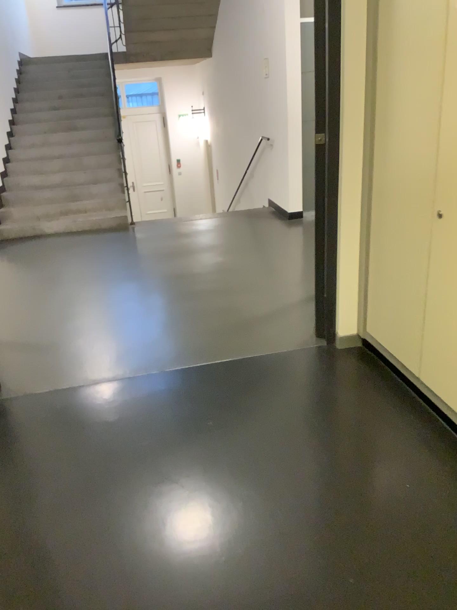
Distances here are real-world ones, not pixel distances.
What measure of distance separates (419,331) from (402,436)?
47 centimetres

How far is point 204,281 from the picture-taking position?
170 inches

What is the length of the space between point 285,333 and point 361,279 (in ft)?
2.17

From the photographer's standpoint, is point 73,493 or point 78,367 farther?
point 78,367

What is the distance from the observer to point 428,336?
2.24m

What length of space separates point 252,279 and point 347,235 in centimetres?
159

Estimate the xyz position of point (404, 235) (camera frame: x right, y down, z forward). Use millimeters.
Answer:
(803, -283, 2309)

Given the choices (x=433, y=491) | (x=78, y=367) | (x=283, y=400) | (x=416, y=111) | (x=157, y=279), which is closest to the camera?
(x=433, y=491)

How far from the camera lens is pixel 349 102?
8.20 ft

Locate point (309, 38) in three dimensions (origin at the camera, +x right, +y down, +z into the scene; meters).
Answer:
(0.41, -1.31, 2.57)

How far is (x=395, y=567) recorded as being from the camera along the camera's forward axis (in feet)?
5.35

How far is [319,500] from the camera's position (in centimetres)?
192

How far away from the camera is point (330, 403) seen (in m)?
2.51

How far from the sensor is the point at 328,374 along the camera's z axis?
278 centimetres

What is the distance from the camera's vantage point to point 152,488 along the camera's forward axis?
2053mm

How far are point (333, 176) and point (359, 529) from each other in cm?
170

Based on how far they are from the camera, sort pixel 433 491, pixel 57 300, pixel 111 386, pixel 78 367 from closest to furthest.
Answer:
pixel 433 491
pixel 111 386
pixel 78 367
pixel 57 300

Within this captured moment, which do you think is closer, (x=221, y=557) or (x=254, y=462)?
(x=221, y=557)

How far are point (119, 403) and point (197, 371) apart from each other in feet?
1.61

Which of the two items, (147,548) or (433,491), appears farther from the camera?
(433,491)

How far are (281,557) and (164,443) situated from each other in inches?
31.5

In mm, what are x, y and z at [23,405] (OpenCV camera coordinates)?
(-1091, 571, 2729)

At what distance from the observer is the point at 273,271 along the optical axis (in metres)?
4.39
